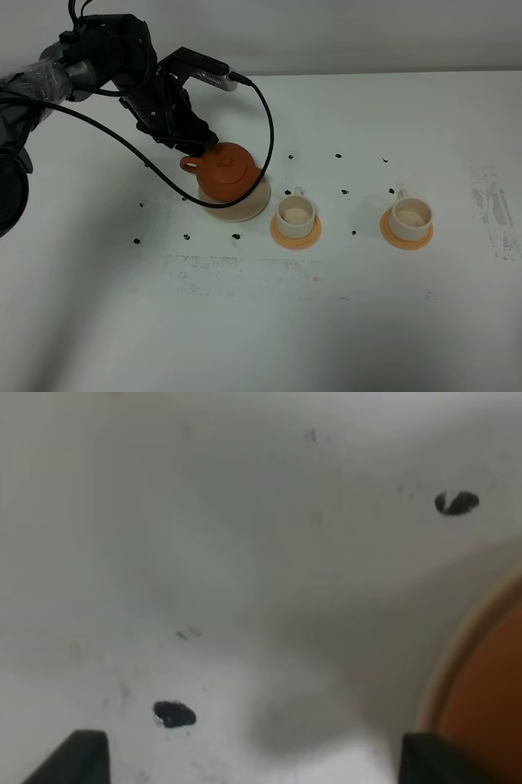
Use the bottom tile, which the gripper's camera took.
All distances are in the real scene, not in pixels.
1. Any idea how far the point at (238, 730) is from the point at (132, 703)? No need to be exact. Tell me briefly.
Straight line: 25 mm.
2. the depth at the point at (20, 643)? No need to be exact. Answer in a sentence.
It's about 150 mm away.
3. camera to the point at (466, 646) distance pls
No need to be exact. Answer in a sentence.
The depth is 157 mm.
